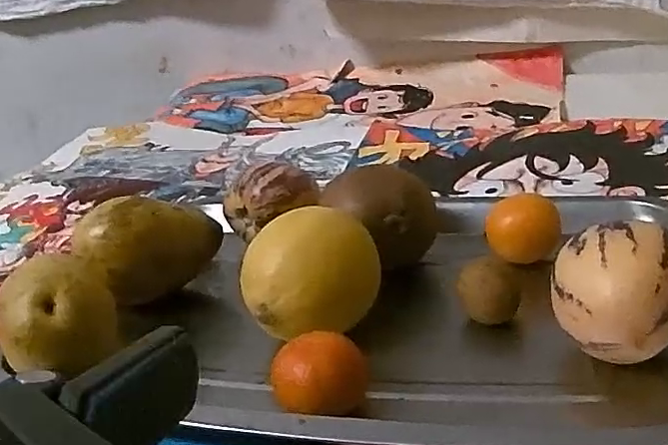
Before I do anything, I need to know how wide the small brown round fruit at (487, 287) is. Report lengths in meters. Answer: 0.025 meters.
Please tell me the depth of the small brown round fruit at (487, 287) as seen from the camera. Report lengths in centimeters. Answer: 30.0 centimeters.
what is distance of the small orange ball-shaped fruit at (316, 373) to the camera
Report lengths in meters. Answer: 0.241 meters.
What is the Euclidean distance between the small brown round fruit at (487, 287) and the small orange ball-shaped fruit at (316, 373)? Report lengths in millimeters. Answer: 87 millimeters.
